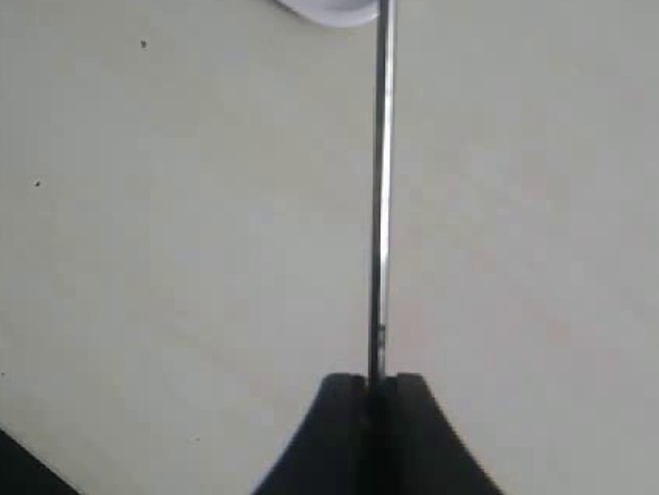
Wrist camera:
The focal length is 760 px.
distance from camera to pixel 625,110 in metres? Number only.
0.334

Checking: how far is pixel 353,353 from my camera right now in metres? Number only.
0.326

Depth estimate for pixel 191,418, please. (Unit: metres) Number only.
0.327

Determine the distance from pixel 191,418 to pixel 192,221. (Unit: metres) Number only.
0.084

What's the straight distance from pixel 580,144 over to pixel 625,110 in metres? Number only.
0.026

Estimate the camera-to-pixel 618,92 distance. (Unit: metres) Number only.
0.336

